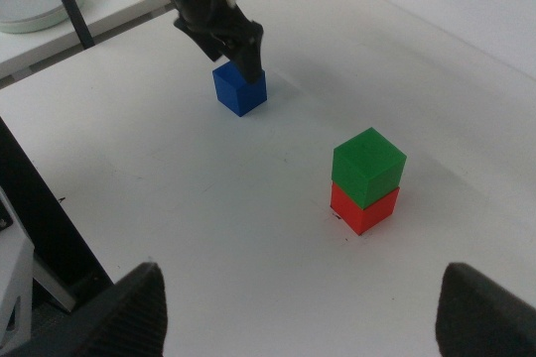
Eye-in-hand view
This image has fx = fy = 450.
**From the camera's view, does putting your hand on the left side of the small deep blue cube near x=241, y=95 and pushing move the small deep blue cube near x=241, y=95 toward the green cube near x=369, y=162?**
yes

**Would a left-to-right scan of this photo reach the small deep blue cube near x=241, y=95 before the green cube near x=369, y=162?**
yes

